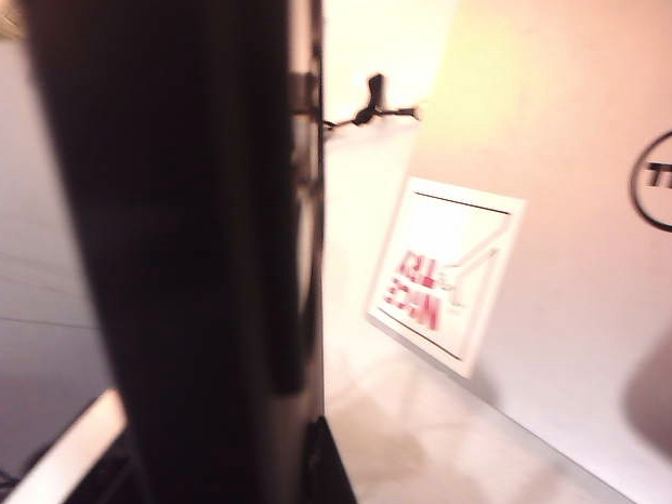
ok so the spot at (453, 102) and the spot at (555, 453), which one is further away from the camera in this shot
The spot at (453, 102).
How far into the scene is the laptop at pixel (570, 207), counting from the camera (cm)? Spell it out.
Twenty-one centimetres.
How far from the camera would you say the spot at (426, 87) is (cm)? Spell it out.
Thirty-four centimetres.
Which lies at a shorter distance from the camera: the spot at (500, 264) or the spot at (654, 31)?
The spot at (654, 31).
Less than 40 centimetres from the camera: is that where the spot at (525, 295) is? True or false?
True.
